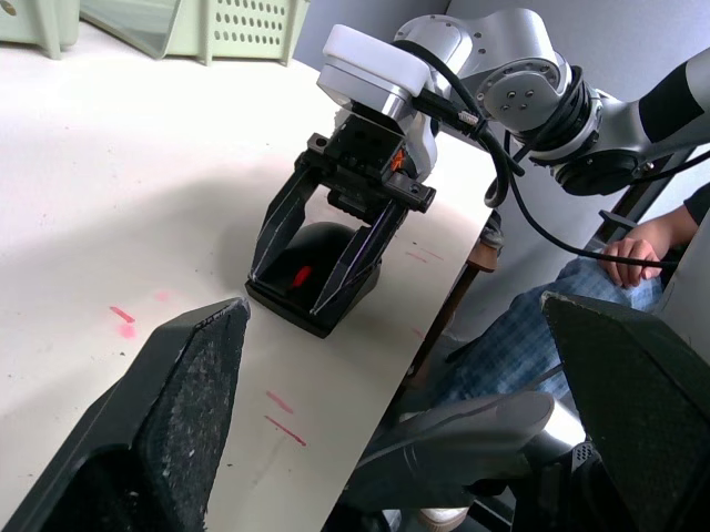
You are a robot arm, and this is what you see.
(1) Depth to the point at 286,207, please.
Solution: 10 inches
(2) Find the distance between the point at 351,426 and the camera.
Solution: 8 inches
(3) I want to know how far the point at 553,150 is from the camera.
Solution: 14 inches
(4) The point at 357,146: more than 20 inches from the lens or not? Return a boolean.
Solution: false
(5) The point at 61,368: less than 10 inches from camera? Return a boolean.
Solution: true
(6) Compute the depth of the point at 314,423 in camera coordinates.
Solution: 8 inches
